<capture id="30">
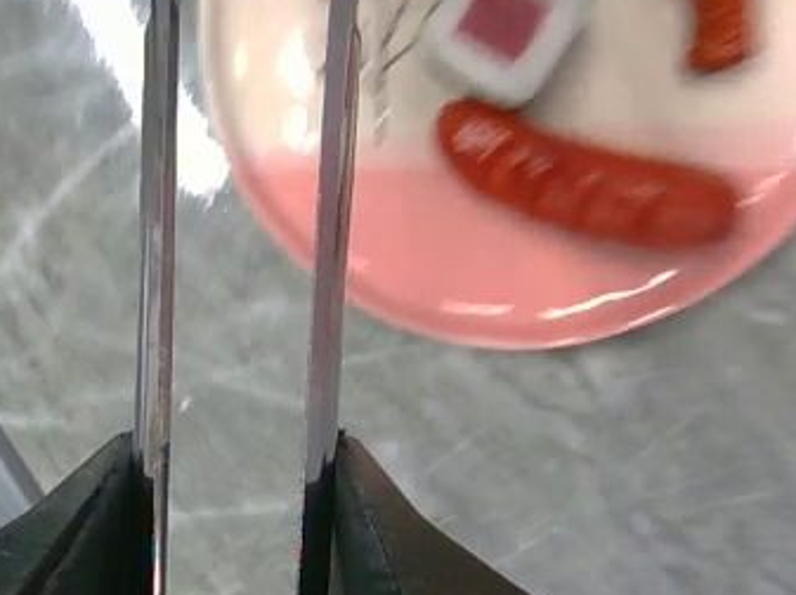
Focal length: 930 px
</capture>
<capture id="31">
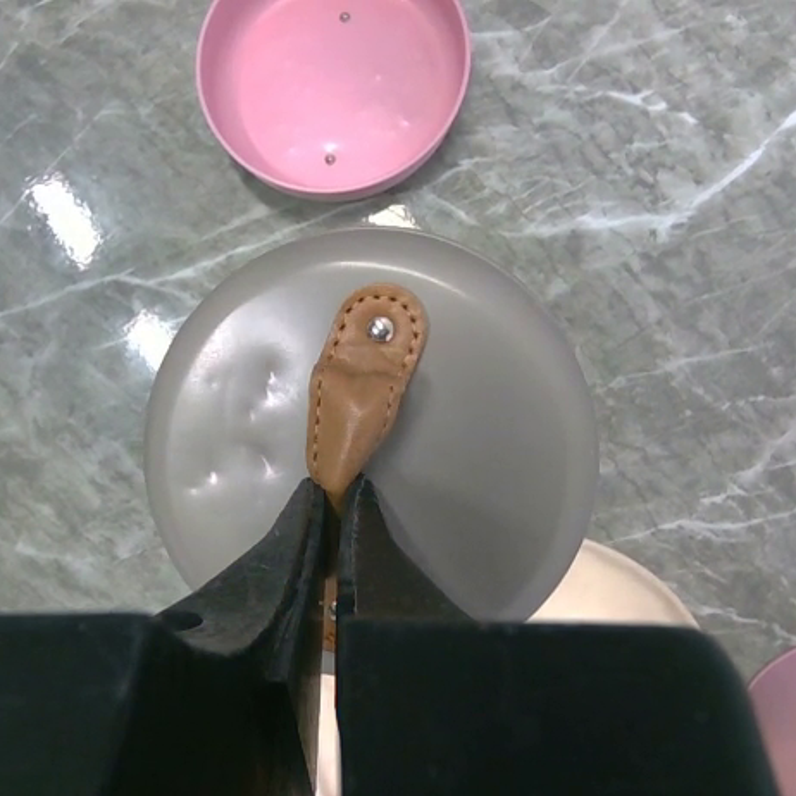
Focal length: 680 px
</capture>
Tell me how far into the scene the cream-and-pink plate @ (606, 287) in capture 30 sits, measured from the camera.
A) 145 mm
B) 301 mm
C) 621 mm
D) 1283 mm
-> B
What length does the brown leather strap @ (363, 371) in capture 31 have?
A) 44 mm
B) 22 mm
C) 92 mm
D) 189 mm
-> A
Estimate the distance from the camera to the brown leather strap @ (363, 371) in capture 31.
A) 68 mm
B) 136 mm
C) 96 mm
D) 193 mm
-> B
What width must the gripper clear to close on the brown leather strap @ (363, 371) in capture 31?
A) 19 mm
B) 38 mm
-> A
